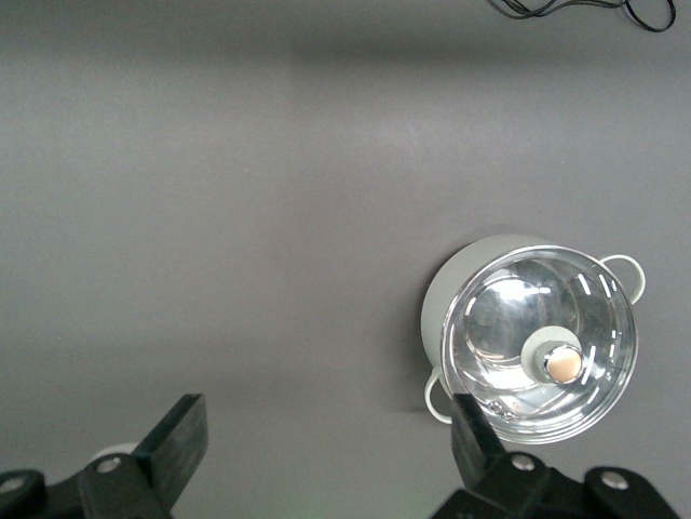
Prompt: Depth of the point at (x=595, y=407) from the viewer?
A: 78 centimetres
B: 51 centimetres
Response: B

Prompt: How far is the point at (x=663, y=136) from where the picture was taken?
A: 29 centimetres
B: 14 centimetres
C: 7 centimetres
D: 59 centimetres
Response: D

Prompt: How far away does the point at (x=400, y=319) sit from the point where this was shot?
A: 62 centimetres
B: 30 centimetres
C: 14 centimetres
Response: A

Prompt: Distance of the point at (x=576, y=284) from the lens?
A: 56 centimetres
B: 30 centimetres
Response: A

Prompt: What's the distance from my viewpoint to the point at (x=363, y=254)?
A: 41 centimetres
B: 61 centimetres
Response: B

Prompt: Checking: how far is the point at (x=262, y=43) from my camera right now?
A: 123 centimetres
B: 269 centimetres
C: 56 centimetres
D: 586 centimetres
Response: C

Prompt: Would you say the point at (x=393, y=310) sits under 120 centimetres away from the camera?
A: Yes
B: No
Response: A

